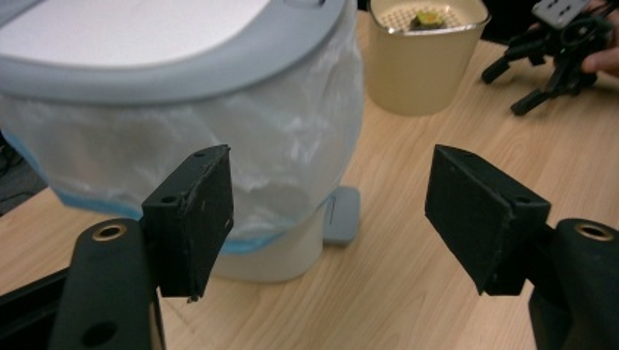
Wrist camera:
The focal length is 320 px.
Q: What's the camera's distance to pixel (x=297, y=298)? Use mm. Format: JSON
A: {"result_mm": 313}
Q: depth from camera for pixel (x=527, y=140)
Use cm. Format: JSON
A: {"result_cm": 41.5}
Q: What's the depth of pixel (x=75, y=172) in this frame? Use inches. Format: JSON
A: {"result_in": 6.8}
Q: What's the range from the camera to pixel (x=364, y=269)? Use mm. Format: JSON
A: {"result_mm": 326}
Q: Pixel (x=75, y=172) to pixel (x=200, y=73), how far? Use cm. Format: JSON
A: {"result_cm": 10.4}
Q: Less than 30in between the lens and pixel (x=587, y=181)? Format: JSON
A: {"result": true}
